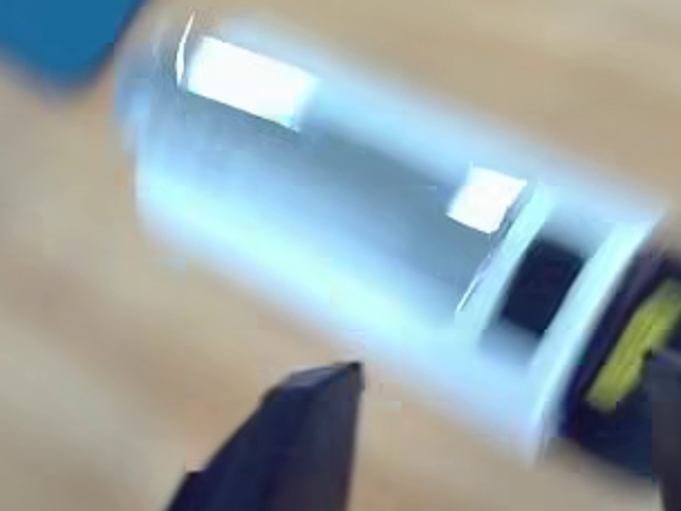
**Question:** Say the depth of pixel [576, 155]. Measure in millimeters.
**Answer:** 454 mm

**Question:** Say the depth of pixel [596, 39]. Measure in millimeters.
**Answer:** 474 mm

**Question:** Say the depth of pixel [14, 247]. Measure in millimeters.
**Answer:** 604 mm

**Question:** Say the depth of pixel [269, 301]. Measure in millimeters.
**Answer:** 507 mm

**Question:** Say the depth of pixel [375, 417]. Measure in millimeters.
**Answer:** 451 mm

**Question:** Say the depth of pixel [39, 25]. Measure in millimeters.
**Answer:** 655 mm

